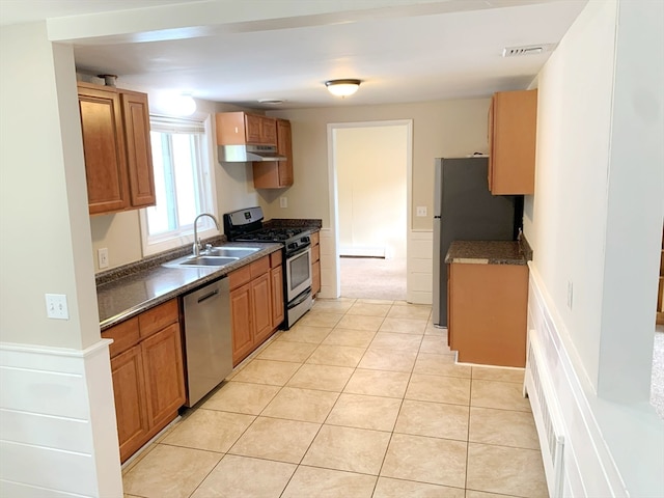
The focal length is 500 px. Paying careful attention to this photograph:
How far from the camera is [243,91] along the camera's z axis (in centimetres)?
425

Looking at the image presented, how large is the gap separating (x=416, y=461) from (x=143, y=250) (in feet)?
8.04

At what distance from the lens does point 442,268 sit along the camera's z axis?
480 centimetres

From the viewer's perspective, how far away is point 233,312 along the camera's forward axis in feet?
12.8

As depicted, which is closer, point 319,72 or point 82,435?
point 82,435

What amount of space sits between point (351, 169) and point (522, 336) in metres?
5.17

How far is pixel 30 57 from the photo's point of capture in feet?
6.53

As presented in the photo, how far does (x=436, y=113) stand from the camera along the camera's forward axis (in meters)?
5.36

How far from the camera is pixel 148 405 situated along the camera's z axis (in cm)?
291

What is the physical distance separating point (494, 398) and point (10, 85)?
331 cm

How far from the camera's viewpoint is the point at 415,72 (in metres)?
3.46

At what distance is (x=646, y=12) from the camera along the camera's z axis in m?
1.40

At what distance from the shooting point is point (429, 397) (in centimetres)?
349

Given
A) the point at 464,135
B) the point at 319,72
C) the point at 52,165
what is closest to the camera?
the point at 52,165

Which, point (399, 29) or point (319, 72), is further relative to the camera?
point (319, 72)

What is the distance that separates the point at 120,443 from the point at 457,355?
104 inches

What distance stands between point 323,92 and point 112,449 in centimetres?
330

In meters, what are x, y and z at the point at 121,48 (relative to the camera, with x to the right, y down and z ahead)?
(-1.08, -1.03, 2.54)

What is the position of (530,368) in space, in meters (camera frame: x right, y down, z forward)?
(1.27, 0.77, 3.17)

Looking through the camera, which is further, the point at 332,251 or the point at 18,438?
the point at 332,251

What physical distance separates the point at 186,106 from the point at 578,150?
3.26 m

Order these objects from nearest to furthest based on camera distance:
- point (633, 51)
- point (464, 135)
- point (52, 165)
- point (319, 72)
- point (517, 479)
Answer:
point (633, 51), point (52, 165), point (517, 479), point (319, 72), point (464, 135)

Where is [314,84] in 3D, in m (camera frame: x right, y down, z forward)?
(-0.14, -1.31, 3.94)
